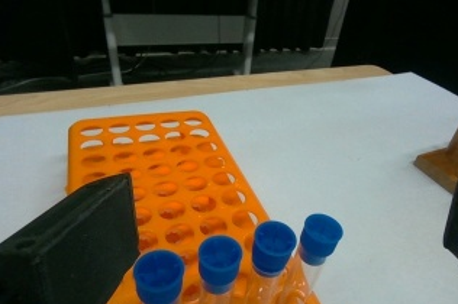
Which is nearer the left edge of the frame, the blue cap at (219, 249) or the blue-capped test tube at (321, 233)?
(a) the blue-capped test tube
(b) the blue cap
Answer: b
Turning the image 90 degrees clockwise, in which half would the blue-capped test tube land, bottom or top?
(a) top
(b) bottom
Answer: b
